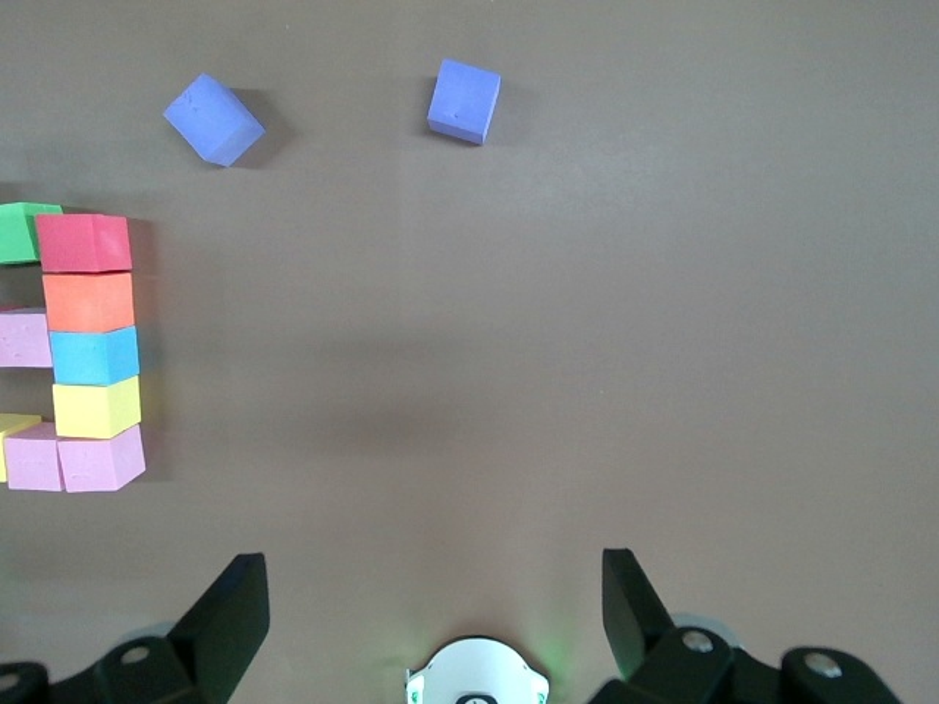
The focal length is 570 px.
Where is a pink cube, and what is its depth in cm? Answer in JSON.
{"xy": [96, 465], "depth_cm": 64.1}
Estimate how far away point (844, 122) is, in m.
0.617
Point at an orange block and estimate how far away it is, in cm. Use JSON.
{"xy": [82, 301], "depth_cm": 60.7}
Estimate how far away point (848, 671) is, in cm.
9.4
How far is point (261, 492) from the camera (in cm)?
71.2
